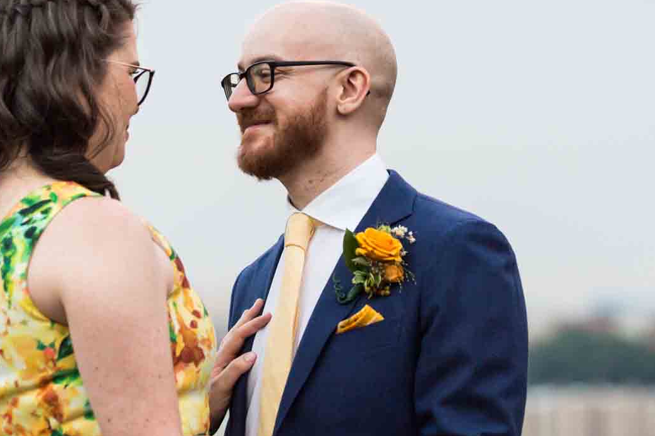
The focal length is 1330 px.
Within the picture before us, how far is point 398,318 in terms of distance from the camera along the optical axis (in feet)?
9.77

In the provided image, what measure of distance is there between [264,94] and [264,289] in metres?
0.49

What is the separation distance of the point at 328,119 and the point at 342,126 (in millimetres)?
42

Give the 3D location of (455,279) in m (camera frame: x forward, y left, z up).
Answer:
(2.97, -0.29, -0.14)

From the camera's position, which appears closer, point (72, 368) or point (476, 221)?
point (72, 368)

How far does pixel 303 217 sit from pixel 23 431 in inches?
39.3

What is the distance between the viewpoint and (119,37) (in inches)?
108

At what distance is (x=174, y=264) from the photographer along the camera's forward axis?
2.65 m

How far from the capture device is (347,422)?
2938mm

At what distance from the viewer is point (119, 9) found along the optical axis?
109 inches

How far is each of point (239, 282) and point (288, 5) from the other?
752 millimetres

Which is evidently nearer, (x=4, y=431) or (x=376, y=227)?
(x=4, y=431)

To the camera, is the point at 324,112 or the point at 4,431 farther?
the point at 324,112

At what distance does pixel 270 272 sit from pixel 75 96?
946 millimetres

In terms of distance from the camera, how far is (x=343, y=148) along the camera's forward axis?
10.8 feet

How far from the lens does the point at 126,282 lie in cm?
240

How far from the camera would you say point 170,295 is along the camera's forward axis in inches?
104

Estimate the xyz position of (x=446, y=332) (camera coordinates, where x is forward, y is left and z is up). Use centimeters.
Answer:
(292, -26, -25)

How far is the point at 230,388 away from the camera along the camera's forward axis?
3.14 metres

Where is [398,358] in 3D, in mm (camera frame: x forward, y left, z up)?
(2955, -158, -311)

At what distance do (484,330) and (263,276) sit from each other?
28.6 inches
